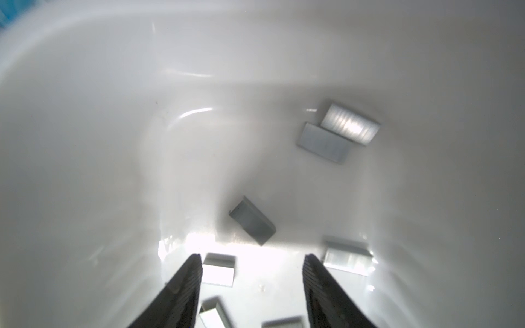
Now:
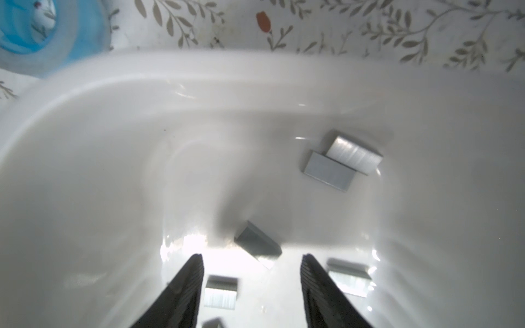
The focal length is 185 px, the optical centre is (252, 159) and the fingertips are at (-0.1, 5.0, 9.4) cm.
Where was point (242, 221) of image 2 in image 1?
[238, 197]
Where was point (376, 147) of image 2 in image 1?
[373, 116]
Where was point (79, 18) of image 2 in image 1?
out of view
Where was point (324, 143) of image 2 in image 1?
[318, 114]
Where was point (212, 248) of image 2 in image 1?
[211, 231]
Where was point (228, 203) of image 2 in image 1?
[225, 180]
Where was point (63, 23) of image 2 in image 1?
out of view
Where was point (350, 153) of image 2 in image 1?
[345, 122]
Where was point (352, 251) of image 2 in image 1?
[350, 228]
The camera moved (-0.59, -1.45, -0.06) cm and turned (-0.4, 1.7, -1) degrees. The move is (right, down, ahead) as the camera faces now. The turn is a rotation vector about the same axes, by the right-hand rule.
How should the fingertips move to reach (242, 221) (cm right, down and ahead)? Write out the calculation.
Match in image 1: (238, 197)
Lens distortion: small
Corrected for the turn = (238, 197) rotated by (0.4, -1.7, 1) degrees = (232, 195)
Parallax in y = 195 - 221 = -26 px
Pixels from centre = 195 - 159 = 36 px
Depth = (focal length * move down - pixels from centre * move ahead) / parallax = (185 * (-1.45) - 36 * (-0.06)) / (-26) = (-268.25 - (-2.16)) / (-26) = -266.09 / (-26) = 10.2 cm
Right of the camera ~ -0.6 cm
Down from the camera ~ 3.2 cm
Offset = (right, down, depth) - fingertips = (-0.6, 3.2, 10.2) - (-0.1, 5.0, 9.4) = (-0.5, -1.8, 0.8) cm
Would the fingertips close on that exact spot? no
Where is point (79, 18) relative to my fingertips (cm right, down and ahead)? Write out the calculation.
Match in image 1: out of view, so can't triangulate
Estimated depth ~ 7.8 cm
Right of the camera ~ -7.4 cm
Down from the camera ~ -5.7 cm
Offset = (right, down, depth) - fingertips = (-7.4, -5.7, 7.8) - (-0.1, 5.0, 9.4) = (-7.3, -10.7, -1.6) cm
Would the fingertips close on that exact spot? no
